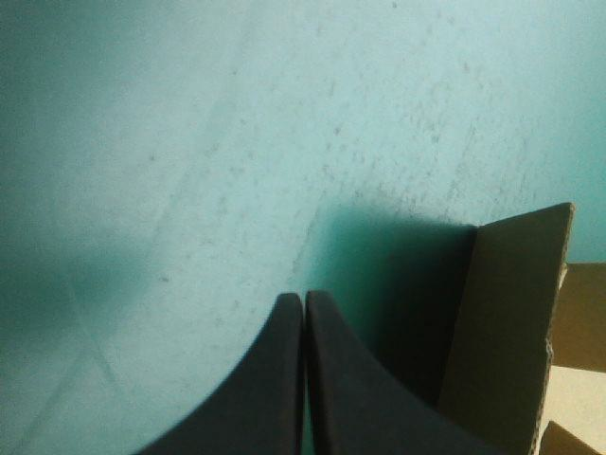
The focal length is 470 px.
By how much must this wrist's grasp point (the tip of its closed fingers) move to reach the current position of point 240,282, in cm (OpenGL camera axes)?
(-2.8, -0.4, -9.4)

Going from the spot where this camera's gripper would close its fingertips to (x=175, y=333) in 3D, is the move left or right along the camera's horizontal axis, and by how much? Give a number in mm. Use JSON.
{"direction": "left", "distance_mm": 54}

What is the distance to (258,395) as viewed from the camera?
73mm

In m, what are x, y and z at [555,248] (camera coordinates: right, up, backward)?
(0.125, -0.022, -0.231)

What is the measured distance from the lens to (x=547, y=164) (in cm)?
34.6

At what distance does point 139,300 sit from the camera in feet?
0.625

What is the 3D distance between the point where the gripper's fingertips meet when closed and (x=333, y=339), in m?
0.030

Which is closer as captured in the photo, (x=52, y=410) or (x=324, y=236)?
(x=52, y=410)

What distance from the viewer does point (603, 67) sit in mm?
390

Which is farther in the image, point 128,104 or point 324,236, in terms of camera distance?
point 324,236

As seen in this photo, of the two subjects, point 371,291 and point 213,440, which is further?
point 371,291

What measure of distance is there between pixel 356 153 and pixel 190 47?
0.327 feet

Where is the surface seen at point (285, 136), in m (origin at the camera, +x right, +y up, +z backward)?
(-0.007, 0.033, -0.228)

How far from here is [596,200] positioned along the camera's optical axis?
38.2cm

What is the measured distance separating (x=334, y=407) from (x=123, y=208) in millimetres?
143

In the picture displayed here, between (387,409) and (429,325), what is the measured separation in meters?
0.224

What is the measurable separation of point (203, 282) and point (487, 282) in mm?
167

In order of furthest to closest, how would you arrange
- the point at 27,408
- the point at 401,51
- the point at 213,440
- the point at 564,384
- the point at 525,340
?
the point at 564,384
the point at 401,51
the point at 525,340
the point at 27,408
the point at 213,440

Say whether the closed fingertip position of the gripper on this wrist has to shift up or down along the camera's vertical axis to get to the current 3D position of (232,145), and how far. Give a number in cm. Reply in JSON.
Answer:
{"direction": "up", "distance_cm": 5.8}

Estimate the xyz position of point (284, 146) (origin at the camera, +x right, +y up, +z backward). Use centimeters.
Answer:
(-0.7, 2.8, -22.7)

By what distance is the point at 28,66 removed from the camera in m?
0.170

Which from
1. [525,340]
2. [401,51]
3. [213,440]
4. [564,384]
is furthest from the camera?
[564,384]

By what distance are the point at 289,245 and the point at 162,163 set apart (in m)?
0.072

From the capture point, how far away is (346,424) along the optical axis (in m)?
0.065

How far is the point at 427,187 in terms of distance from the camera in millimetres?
280

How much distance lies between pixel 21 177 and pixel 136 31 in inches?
2.85

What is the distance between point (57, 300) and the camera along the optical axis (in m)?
0.175
